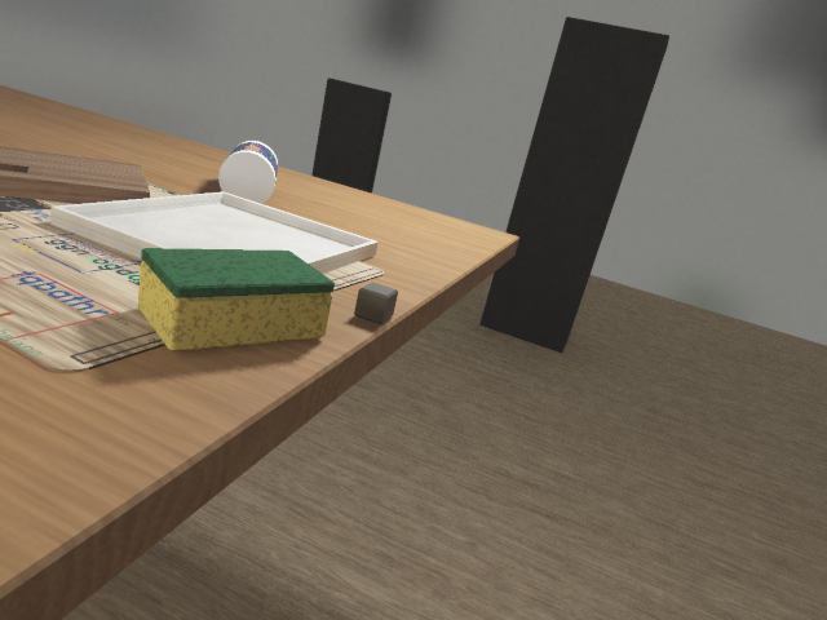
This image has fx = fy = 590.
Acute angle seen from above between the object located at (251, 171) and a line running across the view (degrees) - 79°
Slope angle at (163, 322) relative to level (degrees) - 90°
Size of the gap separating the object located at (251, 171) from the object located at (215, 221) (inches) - 0.5 in
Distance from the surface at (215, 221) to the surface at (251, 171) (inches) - 4.0 in
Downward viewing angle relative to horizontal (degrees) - 19°
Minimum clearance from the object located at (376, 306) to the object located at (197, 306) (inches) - 1.5 in
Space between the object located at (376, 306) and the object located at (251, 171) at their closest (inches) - 10.0 in
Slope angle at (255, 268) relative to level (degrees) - 0°
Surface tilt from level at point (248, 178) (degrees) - 90°
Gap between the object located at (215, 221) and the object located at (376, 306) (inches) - 2.1 in
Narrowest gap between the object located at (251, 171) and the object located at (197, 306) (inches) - 10.1 in
